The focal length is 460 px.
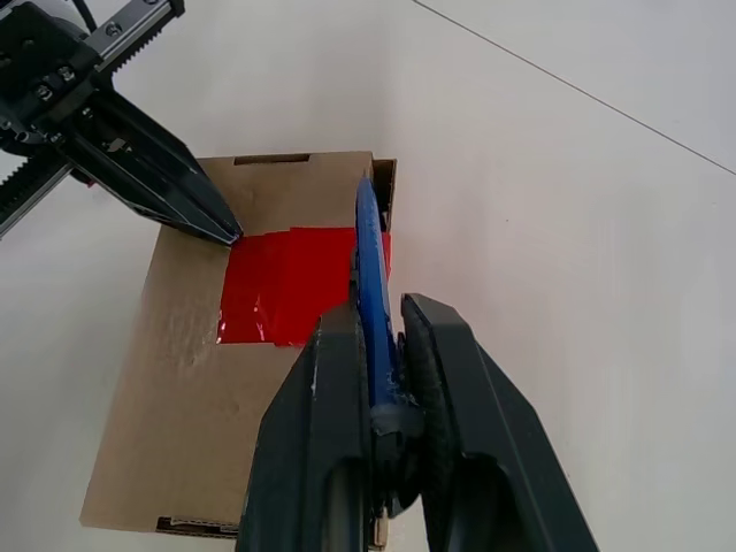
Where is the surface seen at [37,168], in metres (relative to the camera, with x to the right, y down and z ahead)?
(-0.118, -0.040, 0.165)

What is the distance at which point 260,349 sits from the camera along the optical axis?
13.8cm

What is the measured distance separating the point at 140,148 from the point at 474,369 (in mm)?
147

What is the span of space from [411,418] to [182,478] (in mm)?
87

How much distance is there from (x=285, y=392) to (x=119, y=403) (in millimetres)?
97

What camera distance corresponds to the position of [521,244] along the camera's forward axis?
231mm

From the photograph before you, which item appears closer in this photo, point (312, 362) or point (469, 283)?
point (312, 362)

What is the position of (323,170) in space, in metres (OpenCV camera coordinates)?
(-0.013, -0.038, 0.166)

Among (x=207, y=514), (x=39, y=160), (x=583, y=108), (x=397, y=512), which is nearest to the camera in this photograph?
(x=397, y=512)

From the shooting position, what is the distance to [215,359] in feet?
0.455

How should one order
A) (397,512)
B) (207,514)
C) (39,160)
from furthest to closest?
(39,160) > (207,514) > (397,512)

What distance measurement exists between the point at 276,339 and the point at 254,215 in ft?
0.161

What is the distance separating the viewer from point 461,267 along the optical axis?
0.749 ft

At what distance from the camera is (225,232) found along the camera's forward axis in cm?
15.6

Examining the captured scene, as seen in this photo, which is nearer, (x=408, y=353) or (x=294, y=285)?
(x=408, y=353)

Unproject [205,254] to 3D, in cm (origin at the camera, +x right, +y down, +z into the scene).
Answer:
(-5.4, -0.7, 15.9)

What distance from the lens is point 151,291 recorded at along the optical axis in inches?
6.17

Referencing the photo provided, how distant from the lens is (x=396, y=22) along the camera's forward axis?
309 mm

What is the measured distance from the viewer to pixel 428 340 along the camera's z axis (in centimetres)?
7.4

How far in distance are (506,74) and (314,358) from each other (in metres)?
0.271

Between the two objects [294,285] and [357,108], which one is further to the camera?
[357,108]

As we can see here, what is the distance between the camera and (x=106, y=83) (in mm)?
161
